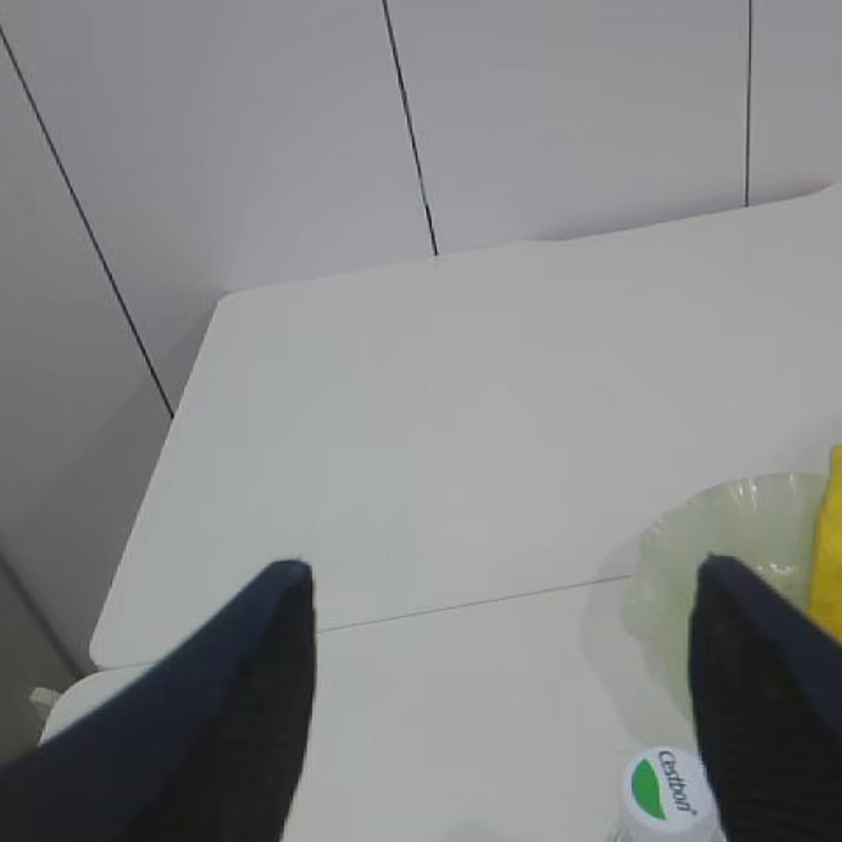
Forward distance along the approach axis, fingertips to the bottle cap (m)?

0.116 metres

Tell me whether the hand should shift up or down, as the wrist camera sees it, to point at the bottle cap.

Down

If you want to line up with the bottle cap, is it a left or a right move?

Right

